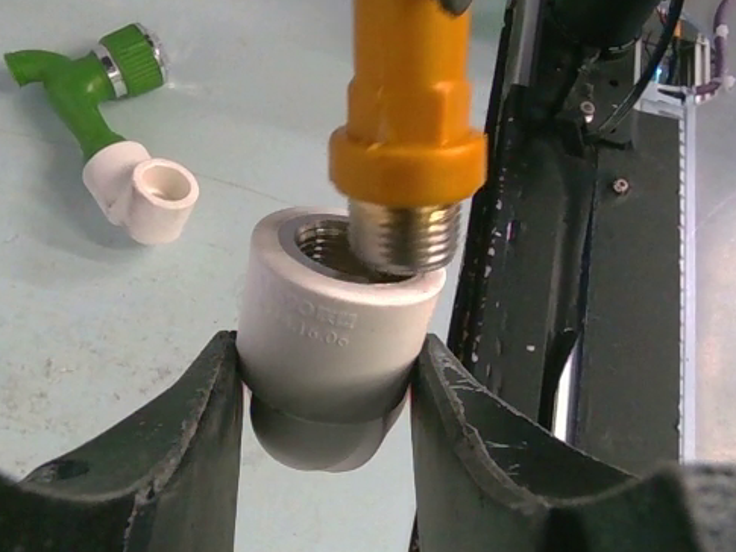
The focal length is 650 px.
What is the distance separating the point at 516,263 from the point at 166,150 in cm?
21.8

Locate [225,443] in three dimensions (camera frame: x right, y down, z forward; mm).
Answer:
(-22, 26, 101)

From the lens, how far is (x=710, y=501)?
34 millimetres

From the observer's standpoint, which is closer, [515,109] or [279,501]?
[279,501]

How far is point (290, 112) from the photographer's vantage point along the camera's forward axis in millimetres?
408

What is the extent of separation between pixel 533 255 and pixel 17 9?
360mm

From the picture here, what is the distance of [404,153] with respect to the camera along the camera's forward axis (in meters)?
0.10

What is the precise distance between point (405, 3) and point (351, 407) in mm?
70

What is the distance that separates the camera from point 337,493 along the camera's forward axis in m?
0.32

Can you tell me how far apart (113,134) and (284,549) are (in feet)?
0.77

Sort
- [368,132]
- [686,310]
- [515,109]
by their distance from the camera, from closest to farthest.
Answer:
[368,132] → [686,310] → [515,109]

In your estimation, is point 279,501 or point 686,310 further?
point 686,310

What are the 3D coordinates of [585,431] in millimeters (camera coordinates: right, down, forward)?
(115, 83, 352)

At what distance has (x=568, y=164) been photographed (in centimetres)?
42.2

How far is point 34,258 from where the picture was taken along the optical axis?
342mm

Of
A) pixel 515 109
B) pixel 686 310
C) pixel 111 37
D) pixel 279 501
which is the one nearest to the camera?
pixel 279 501

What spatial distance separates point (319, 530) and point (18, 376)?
6.54 inches

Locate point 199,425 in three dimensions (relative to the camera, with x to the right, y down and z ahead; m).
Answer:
(-0.024, 0.021, 0.091)

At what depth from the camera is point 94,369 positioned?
324mm

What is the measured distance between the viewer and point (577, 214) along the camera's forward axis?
1.338ft

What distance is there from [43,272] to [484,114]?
28.6cm

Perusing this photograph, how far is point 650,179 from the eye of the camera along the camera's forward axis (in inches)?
16.79

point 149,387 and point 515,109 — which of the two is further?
point 515,109
